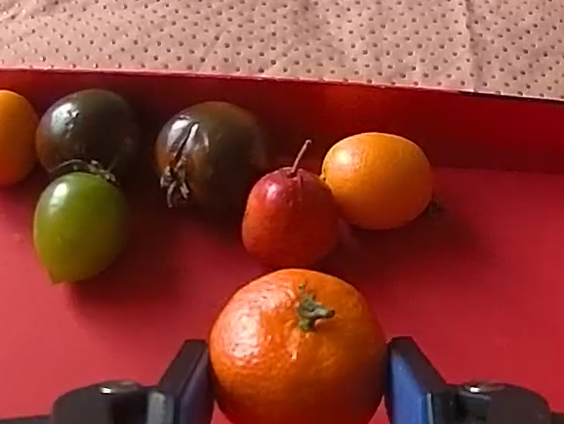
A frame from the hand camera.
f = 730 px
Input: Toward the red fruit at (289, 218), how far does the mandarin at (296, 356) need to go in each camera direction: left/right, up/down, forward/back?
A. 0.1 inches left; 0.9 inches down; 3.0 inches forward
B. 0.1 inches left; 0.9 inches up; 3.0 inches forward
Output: B
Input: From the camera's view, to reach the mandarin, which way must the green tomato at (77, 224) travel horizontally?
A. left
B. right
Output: B
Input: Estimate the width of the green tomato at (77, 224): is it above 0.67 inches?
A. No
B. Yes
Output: B
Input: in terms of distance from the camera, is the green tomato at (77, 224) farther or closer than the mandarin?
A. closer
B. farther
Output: B
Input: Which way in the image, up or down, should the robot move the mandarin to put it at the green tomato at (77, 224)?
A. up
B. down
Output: A
